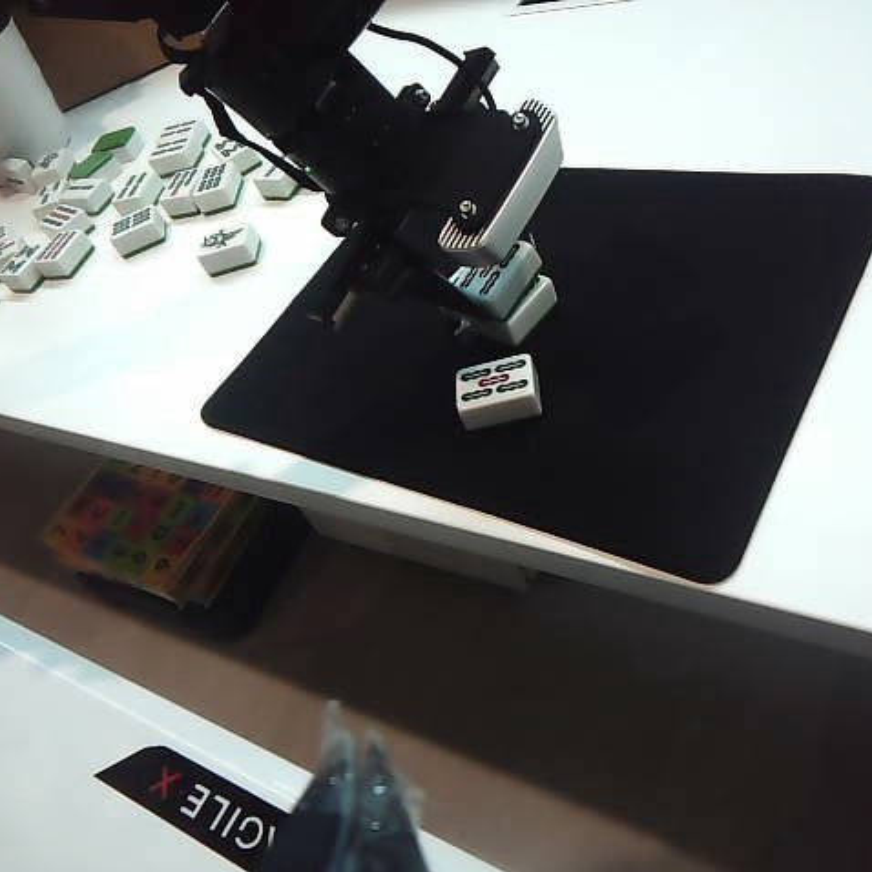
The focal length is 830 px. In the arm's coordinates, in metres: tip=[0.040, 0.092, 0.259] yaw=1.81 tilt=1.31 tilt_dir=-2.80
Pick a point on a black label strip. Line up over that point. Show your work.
Black label strip: at (234, 798)
Where the gripper would land: below the image
Gap right in the image ≈ -0.178 m
Gap up in the image ≈ 0.097 m
Image right, in the arm's axes = (cos(yaw), sin(yaw)) = (cos(1.81), sin(1.81)) = (-0.237, 0.972)
Image up, in the arm's axes = (-sin(yaw), cos(yaw)) = (-0.972, -0.237)
Move = gap right · image right + gap up · image up = -0.178 · (-0.237, 0.972) + 0.097 · (-0.972, -0.237) = (-0.052, -0.196) m
New position = tip + move = (0.040, 0.092) + (-0.052, -0.196) = (-0.012, -0.104) m
Distance to move = √((-0.052)² + (-0.196)²) = 0.203 m
Lined up already (within 0.02 m)? 0.203 ≥ 0.02, so no
